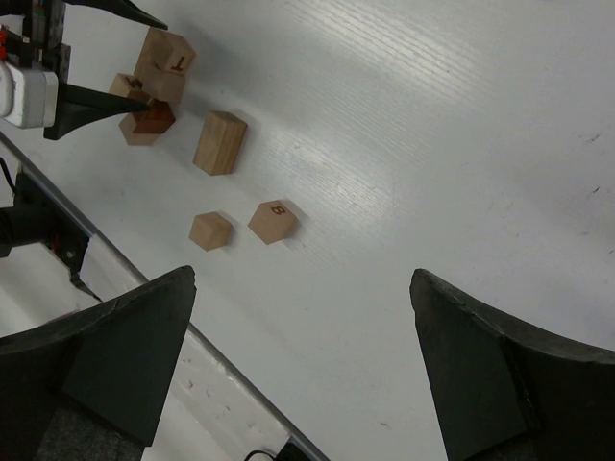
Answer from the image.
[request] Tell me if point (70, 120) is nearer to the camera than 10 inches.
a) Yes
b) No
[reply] b) No
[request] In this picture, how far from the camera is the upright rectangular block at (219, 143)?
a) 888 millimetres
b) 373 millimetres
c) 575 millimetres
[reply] b) 373 millimetres
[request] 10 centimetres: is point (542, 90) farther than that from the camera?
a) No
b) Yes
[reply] b) Yes
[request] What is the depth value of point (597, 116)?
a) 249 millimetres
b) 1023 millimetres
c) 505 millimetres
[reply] a) 249 millimetres
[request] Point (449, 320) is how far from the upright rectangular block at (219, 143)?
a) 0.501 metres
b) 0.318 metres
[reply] b) 0.318 metres
